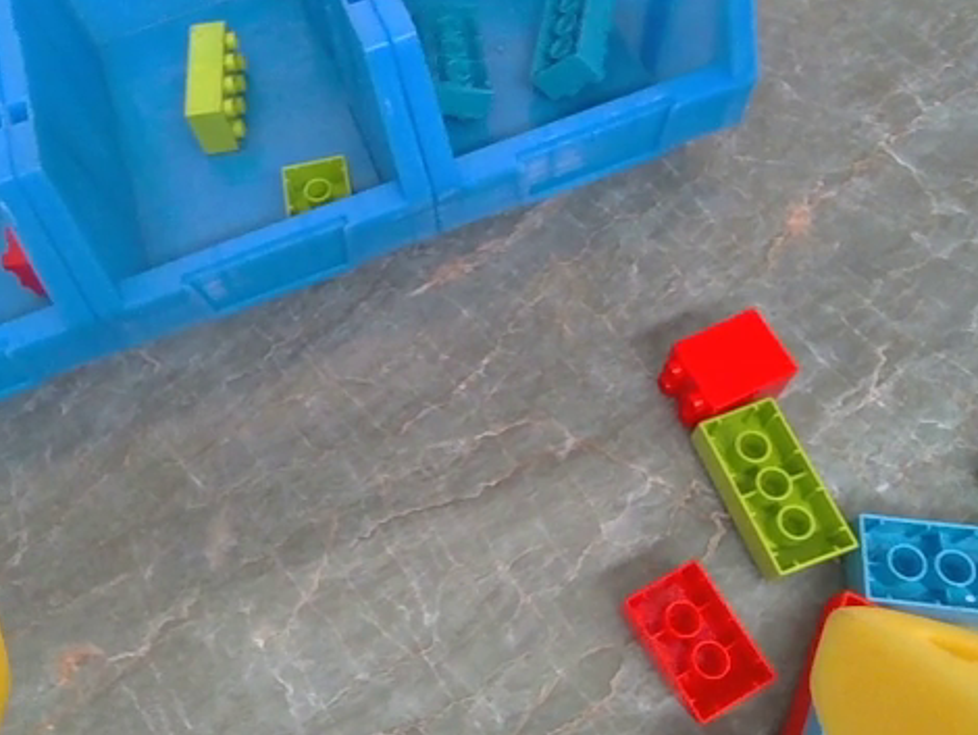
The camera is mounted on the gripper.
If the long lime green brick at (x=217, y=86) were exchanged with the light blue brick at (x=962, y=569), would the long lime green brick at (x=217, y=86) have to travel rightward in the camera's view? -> yes
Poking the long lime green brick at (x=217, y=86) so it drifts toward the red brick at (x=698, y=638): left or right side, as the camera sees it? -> left
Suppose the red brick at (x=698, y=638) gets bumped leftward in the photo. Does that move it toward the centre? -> yes
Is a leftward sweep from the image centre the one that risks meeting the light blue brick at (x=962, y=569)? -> no
